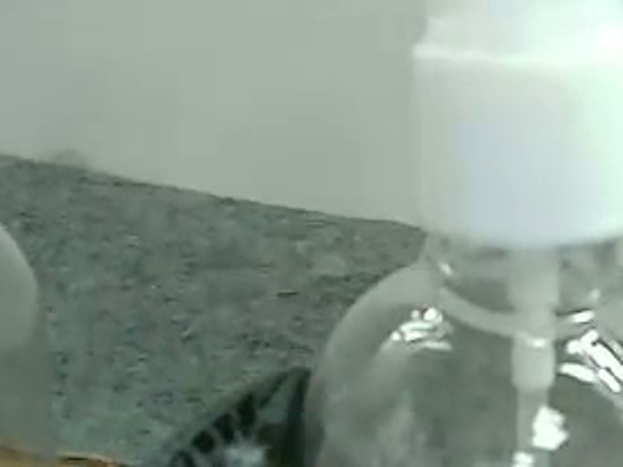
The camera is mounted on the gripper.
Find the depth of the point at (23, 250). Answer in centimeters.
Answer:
29.2 centimeters
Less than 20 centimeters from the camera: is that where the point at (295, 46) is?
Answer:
no
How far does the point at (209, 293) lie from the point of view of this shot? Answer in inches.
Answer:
10.9 inches
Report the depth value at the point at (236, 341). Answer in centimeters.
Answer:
25.8 centimeters
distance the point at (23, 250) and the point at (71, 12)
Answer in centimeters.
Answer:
7.3 centimeters
